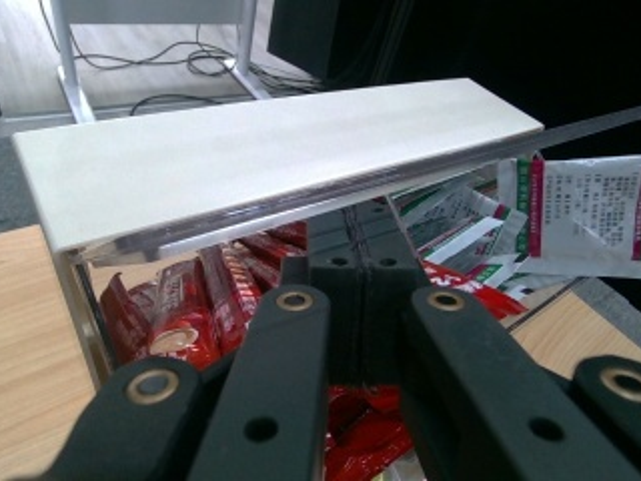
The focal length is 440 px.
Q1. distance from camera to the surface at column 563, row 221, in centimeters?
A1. 23.5 centimeters

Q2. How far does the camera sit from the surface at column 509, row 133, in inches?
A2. 9.6 inches

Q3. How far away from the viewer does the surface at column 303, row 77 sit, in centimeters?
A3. 235.2 centimeters

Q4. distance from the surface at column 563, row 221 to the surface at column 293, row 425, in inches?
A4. 9.1 inches

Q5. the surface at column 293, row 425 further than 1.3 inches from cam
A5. yes

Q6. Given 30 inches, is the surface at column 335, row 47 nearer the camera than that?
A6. no

